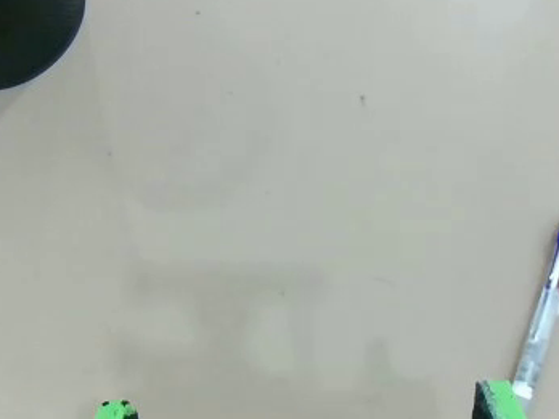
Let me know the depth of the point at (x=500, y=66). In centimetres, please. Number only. 27.5
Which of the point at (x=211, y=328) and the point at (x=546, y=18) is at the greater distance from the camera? point at (x=546, y=18)
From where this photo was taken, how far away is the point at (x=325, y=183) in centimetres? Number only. 25.4
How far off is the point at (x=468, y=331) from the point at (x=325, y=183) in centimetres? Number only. 9.2
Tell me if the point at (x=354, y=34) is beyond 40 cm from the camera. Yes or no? no
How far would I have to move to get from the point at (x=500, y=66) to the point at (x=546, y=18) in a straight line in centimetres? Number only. 4.9
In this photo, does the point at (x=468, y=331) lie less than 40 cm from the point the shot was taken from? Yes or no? yes
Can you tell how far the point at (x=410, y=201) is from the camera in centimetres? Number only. 25.6
